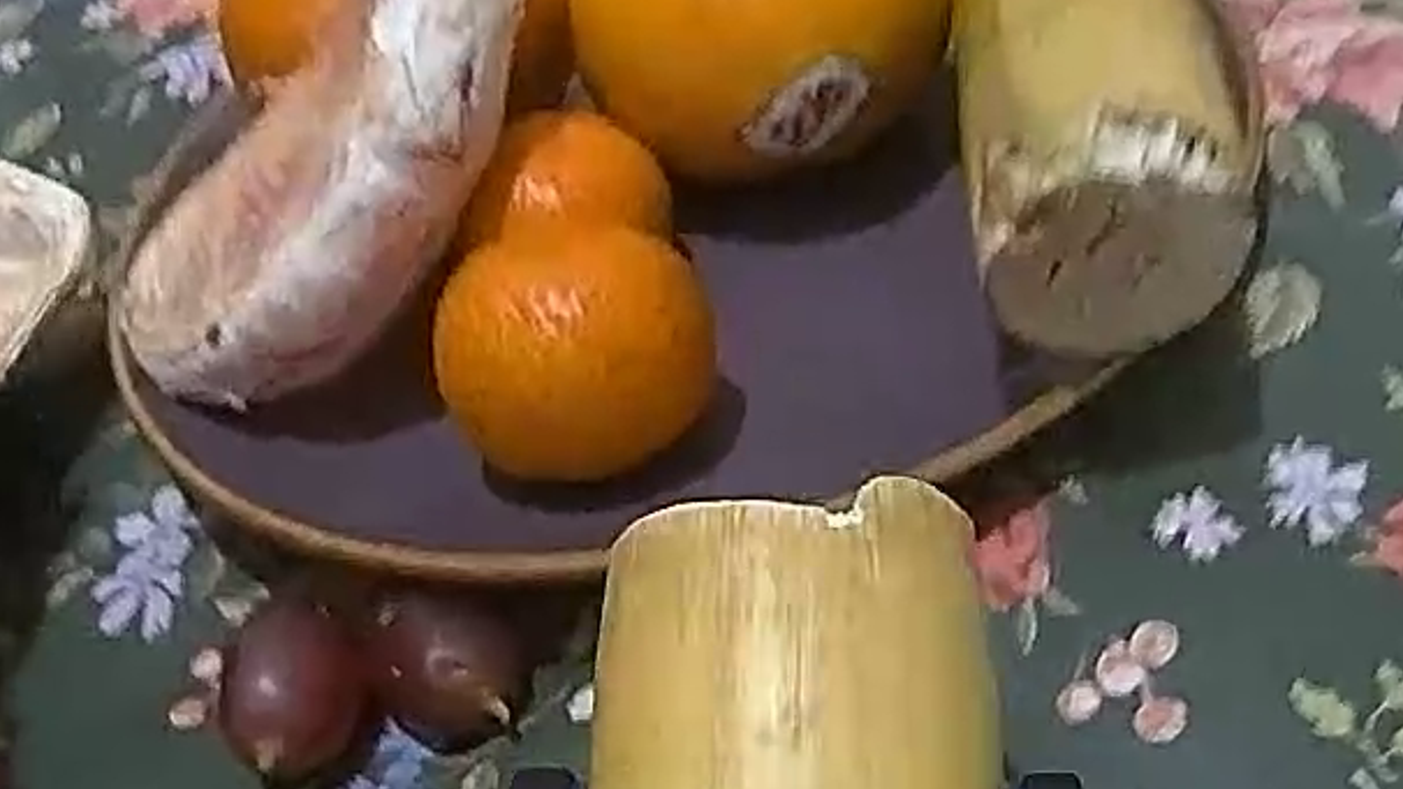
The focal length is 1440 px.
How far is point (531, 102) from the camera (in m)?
0.23
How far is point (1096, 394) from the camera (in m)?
0.19
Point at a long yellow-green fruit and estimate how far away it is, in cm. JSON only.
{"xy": [1114, 165], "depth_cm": 15.0}
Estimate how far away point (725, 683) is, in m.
0.12
